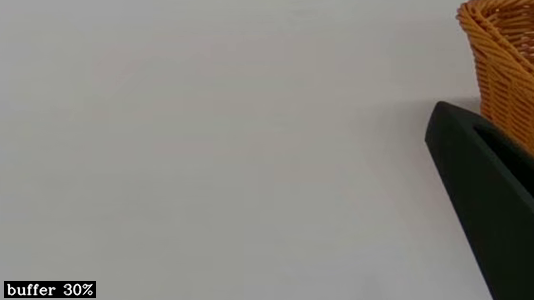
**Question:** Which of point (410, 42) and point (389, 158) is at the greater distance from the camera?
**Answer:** Point (410, 42) lies farther out.

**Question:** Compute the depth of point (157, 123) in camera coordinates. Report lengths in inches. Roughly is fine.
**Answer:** Maybe 18 in.

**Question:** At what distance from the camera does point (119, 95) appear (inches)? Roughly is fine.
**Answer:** It's roughly 19 in from the lens.

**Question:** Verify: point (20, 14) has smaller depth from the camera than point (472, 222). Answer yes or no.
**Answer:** No.

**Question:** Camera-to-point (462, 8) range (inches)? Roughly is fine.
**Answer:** 18 in from the camera.

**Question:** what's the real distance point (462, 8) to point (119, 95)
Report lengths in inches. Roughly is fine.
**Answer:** About 10 in, straight-line.

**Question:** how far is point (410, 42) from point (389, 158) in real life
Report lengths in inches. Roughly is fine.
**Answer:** The distance is about 7 in.

